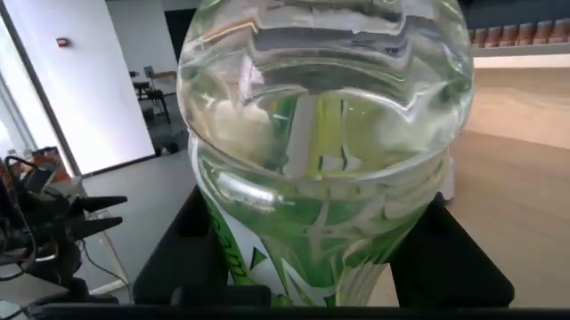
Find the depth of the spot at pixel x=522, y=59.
0.426 metres
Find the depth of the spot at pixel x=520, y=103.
0.557 metres
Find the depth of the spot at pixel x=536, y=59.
0.412 metres
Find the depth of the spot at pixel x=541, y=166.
0.476 metres
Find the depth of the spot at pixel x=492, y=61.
0.461 metres
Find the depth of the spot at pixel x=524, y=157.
0.514 metres
